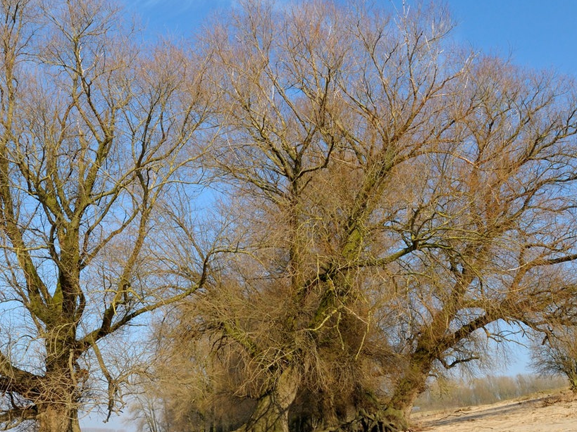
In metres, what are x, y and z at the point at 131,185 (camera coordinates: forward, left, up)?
(12.54, 3.14, 0.62)

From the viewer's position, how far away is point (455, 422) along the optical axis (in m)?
17.6

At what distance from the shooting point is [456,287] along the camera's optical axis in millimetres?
14706

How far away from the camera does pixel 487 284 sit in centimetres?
1452

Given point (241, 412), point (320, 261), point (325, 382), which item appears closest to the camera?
point (320, 261)

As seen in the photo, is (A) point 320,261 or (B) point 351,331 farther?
(B) point 351,331

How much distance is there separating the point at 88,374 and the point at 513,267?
9.12 m

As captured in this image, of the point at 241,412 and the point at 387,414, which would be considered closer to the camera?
the point at 387,414

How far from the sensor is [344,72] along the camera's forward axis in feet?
44.1

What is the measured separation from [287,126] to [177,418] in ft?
98.6

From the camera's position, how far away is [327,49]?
13.2 meters

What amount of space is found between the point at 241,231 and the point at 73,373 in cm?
440

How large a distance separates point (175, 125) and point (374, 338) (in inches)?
310

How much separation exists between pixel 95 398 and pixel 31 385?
1209 millimetres

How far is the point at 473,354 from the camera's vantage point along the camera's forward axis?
60.7ft

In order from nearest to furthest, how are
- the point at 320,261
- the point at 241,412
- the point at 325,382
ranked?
the point at 320,261 → the point at 325,382 → the point at 241,412

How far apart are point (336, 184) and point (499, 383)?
37120 millimetres

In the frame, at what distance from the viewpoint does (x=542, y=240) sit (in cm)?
1592

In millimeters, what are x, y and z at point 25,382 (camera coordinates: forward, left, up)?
(11268, 4829, -3065)

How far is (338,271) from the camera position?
13.2m

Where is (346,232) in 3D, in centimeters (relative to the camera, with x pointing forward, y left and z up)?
(1324, -117, -34)

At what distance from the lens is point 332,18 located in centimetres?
1373
